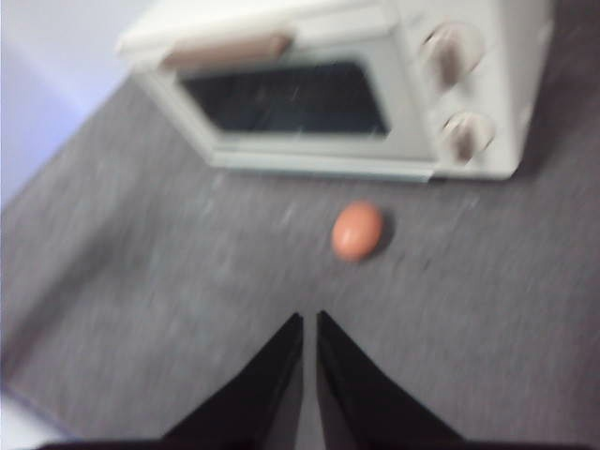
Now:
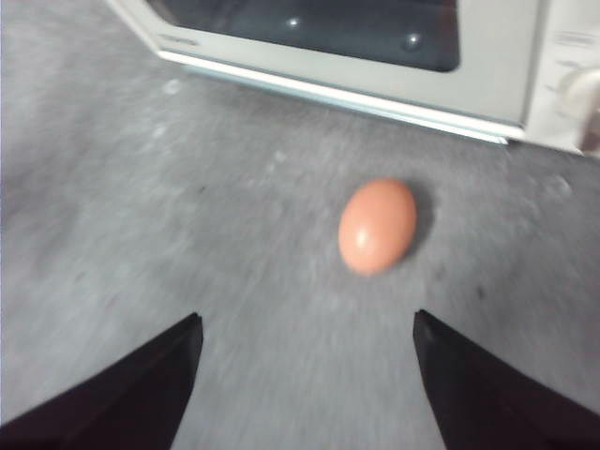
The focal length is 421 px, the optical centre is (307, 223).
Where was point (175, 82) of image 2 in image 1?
[220, 177]
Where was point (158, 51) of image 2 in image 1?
[212, 155]
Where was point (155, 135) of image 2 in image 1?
[206, 209]
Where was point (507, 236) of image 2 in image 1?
[437, 232]
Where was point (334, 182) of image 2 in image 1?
[329, 218]
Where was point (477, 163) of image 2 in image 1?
[417, 197]
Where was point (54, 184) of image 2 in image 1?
[131, 246]
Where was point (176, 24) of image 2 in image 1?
[227, 137]
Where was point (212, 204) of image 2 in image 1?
[247, 242]
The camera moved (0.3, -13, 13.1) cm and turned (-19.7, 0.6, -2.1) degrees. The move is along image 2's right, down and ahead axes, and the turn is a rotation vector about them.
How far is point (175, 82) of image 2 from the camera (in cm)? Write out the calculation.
In image 1: (220, 177)
Lens distortion: small
Without the rotation = (220, 177) rotated by (19.7, -0.6, 2.1) degrees = (211, 14)
Disparity in y = 14 - 82 = -68 px
Pixels from centre = 14 - 223 = -209 px
Depth = (focal length × move down - pixels from centre × move ahead) / disparity = (421 × (-13) - (-209) × 13.1) / (-68) = (-5473 - (-2737.9)) / (-68) = -2735.1 / (-68) = 40.2 cm
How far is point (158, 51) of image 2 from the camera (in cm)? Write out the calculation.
In image 1: (212, 155)
Lens distortion: small
Without the rotation = (212, 155) rotated by (19.7, -0.6, 2.1) degrees = (201, -14)
Disparity in y = -14 - 51 = -65 px
Pixels from centre = -14 - 223 = -237 px
Depth = (focal length × move down - pixels from centre × move ahead) / disparity = (421 × (-13) - (-237) × 13.1) / (-65) = (-5473 - (-3104.7)) / (-65) = -2368.3 / (-65) = 36.4 cm
